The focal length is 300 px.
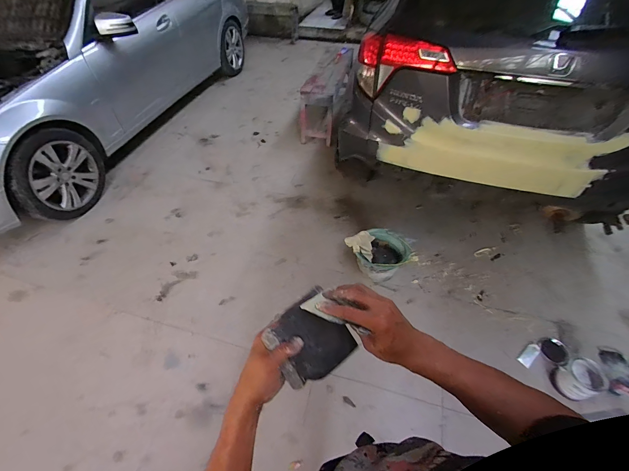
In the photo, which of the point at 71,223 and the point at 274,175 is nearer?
the point at 71,223

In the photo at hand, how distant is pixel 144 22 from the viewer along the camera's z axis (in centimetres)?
222.2

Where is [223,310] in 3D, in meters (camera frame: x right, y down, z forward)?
(-0.480, 0.393, 1.586)

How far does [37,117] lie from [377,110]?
1900mm

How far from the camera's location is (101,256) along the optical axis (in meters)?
1.803

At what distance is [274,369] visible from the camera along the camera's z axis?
1.280ft

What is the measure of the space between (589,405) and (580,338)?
32.0cm

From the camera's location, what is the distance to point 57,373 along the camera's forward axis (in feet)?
4.691

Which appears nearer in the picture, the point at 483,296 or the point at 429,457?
the point at 429,457

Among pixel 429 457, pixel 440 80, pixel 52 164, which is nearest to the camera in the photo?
pixel 429 457

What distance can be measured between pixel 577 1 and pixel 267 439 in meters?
2.558

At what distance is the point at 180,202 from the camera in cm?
219.3

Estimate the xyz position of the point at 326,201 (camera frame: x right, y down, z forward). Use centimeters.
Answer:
(8.3, -22.7, 202.0)

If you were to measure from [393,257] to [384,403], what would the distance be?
2.594ft

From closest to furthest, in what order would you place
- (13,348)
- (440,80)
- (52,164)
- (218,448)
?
(218,448) < (440,80) < (13,348) < (52,164)

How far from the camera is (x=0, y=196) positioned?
162.4 cm

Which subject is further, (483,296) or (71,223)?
(71,223)

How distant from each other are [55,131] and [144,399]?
5.403 feet

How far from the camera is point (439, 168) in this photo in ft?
5.150

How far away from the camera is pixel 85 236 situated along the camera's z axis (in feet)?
6.151

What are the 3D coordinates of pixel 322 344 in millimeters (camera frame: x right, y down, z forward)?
(12, 158, 434)

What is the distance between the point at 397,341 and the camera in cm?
38.6

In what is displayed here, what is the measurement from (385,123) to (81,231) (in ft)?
6.304
